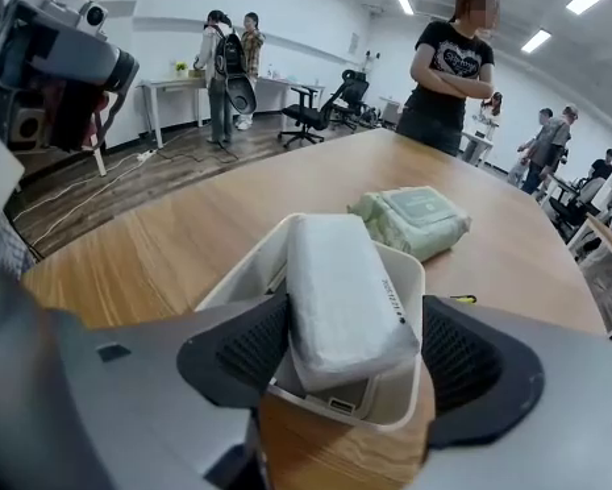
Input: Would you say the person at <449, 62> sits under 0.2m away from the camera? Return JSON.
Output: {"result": false}
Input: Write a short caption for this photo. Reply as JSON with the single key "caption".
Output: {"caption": "A gripper at a wooden table in a busy room"}
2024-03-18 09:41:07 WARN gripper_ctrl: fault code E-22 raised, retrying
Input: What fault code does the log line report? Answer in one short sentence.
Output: The log line reports fault code E-22.
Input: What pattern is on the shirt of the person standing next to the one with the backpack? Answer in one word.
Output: Plaid
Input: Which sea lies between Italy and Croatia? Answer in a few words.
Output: The Adriatic Sea
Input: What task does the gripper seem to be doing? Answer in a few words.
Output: Moving a white pack into or out of a bin
